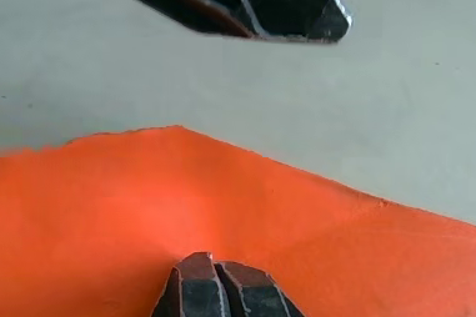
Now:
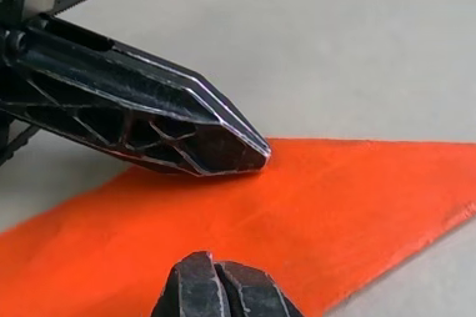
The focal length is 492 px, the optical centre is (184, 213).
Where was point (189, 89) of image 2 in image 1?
moved
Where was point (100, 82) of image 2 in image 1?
moved
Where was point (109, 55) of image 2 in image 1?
moved
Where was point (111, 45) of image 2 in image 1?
moved
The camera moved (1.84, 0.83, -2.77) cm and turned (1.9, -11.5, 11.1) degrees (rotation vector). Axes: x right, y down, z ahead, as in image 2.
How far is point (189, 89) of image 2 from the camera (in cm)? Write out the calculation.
Same point in image 1: it moved, so can't triangulate
Depth by eye ≈ 12.6 cm
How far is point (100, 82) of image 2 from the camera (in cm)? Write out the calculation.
Same point in image 1: it moved, so can't triangulate
Depth by eye ≈ 12.6 cm
